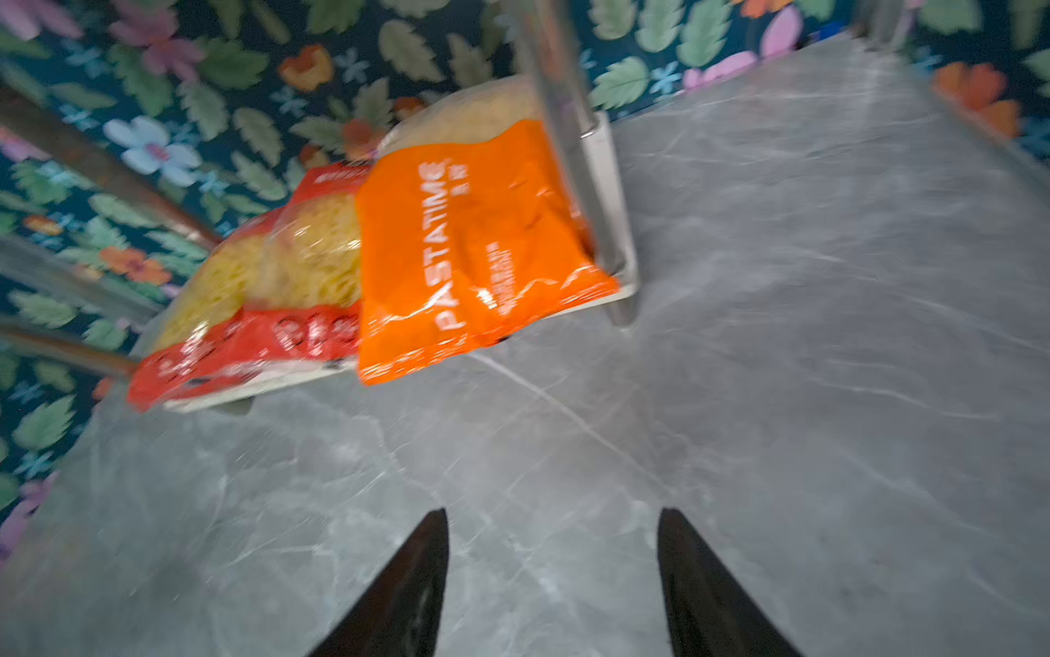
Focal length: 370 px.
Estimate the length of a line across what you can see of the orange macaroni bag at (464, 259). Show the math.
Actual size ≈ 15.5 cm
Edge pixels: (425, 145), (493, 344)
Size in the image = √((493 − 425)² + (344 − 145)²) = 210 px
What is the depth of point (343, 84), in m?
0.427
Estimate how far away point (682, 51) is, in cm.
42.1
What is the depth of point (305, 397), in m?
0.409
